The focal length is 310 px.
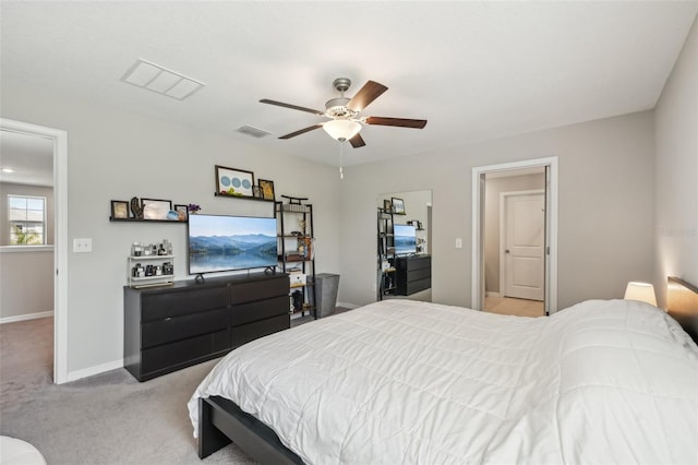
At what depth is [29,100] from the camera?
252 centimetres

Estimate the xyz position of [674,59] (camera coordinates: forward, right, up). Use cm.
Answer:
(205, 215, 114)

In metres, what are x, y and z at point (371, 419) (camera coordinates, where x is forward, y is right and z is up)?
(1.10, 0.08, -0.66)

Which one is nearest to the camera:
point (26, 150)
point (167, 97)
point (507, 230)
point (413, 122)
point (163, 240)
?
point (413, 122)

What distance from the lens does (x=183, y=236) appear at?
11.3 ft

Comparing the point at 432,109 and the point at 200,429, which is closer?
the point at 200,429

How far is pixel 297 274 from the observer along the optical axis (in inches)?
172

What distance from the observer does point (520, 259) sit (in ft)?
18.9

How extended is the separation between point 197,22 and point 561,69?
2414mm

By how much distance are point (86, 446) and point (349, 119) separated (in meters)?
2.68

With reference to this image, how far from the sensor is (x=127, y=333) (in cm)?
292

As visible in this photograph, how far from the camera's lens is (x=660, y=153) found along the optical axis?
8.57ft

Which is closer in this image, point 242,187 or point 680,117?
point 680,117

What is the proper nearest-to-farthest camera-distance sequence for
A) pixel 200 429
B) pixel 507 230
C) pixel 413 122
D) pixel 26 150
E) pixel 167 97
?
pixel 200 429, pixel 413 122, pixel 167 97, pixel 26 150, pixel 507 230

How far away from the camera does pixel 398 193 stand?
15.3ft

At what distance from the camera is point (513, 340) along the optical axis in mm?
1773

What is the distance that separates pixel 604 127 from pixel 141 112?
4.62 meters

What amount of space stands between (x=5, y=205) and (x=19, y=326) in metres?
2.23

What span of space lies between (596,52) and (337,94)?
180cm

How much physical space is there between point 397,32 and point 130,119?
2711 millimetres

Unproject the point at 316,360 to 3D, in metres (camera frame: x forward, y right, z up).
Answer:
(1.50, -0.16, -0.62)

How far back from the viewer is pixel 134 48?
6.61 feet

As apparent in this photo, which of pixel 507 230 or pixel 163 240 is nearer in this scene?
pixel 163 240
